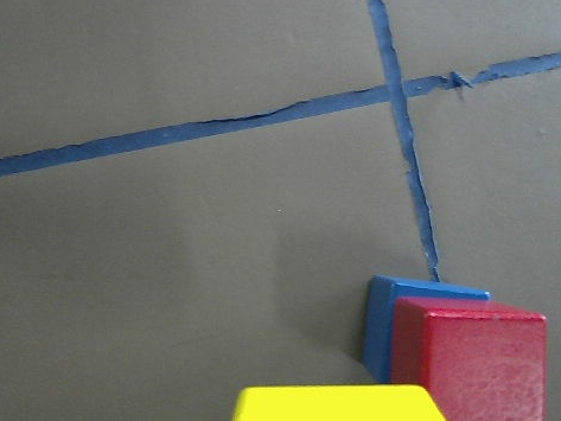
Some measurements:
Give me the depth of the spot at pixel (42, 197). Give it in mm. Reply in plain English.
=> Relative to the camera, the spot at pixel (42, 197) sits at a depth of 305 mm.
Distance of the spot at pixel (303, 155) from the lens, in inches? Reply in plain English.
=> The range from the camera to the spot at pixel (303, 155) is 12.4 in.
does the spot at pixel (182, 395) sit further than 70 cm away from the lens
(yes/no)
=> No
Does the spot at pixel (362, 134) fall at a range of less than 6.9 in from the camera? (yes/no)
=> No
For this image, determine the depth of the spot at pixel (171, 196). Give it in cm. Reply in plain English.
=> The estimated depth of the spot at pixel (171, 196) from the camera is 30.9 cm.
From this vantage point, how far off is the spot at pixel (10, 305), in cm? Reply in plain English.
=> In this image, the depth of the spot at pixel (10, 305) is roughly 30.1 cm.
